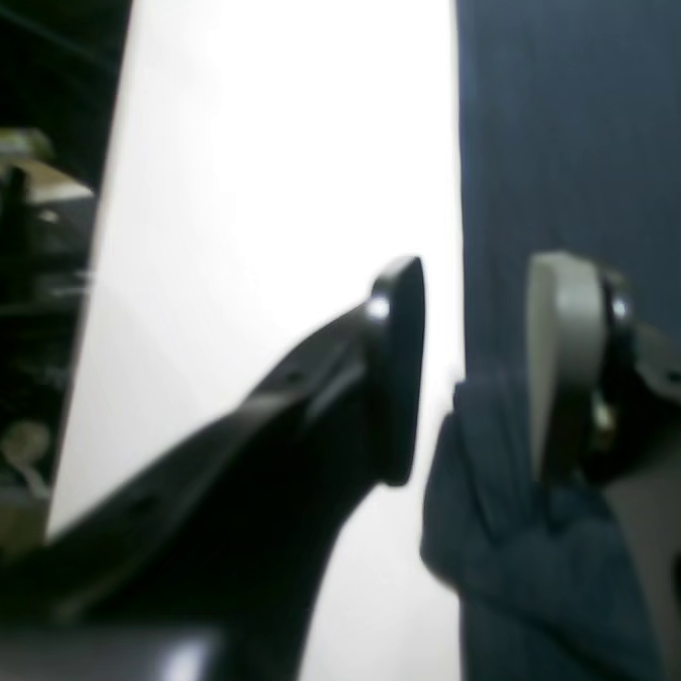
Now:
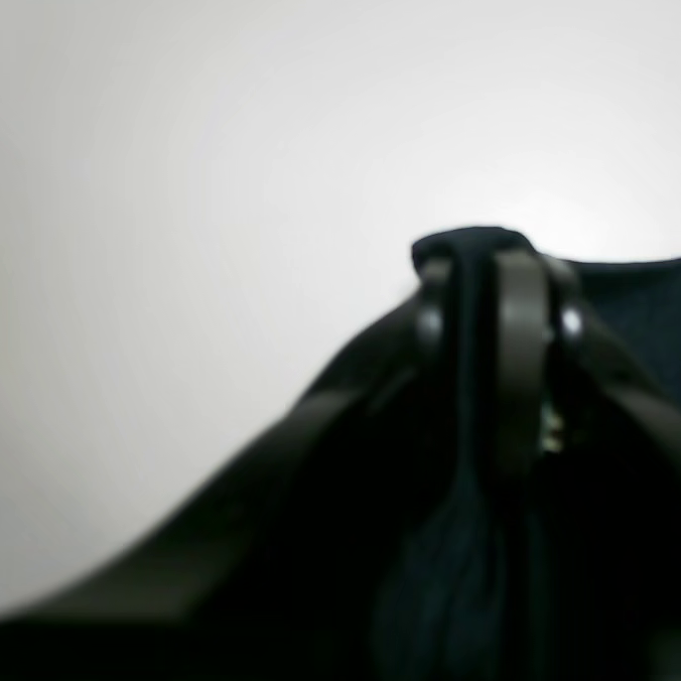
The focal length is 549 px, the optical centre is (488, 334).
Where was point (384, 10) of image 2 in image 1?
out of view
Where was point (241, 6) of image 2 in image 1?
out of view
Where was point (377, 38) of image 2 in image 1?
out of view
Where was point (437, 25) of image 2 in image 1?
out of view
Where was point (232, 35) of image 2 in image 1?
out of view
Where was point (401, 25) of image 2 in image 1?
out of view
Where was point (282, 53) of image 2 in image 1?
out of view
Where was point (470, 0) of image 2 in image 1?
out of view
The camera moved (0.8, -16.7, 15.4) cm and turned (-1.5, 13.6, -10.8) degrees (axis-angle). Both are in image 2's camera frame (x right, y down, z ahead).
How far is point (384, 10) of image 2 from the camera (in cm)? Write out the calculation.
Same point in image 1: out of view, so can't triangulate
Estimated depth ≈ 14.5 cm
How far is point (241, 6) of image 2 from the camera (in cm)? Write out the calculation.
Same point in image 1: out of view, so can't triangulate
Estimated depth ≈ 14.3 cm
